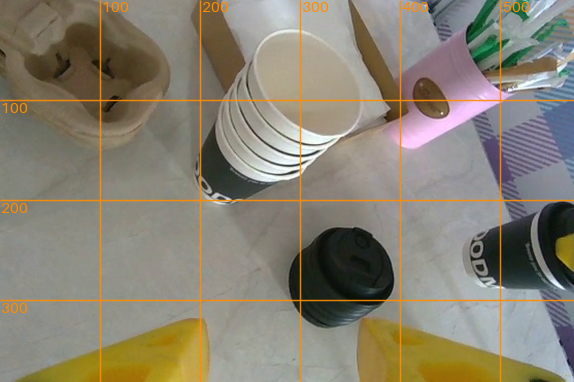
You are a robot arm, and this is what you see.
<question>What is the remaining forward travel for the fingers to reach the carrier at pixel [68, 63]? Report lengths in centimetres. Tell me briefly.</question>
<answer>Looks like 28.7 centimetres.</answer>
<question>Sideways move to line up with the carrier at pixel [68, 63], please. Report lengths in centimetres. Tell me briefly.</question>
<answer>For the carrier at pixel [68, 63]: 18.0 centimetres left.</answer>
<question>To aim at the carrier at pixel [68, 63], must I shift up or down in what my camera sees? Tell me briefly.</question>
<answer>Up, toward the carrier at pixel [68, 63].</answer>
